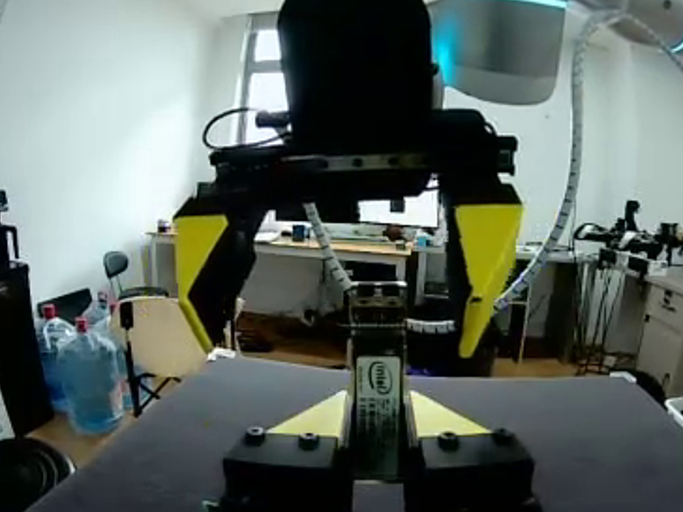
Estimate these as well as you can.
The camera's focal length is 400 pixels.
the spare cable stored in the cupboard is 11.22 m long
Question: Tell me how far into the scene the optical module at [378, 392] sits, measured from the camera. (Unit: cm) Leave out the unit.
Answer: 11

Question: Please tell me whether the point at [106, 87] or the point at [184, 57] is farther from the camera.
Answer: point at [184, 57]

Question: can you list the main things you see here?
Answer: there's a black and yellow gripper, a small labeled metal module, a dark tabletop, water jugs, chairs, desks and a window.

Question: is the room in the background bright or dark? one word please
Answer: bright

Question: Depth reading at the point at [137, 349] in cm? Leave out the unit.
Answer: 126

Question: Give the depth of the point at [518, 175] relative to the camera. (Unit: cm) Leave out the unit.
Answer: 264

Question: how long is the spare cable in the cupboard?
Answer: the spare cable is 11.22 m long.

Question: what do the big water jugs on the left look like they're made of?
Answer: clear bluish plastic

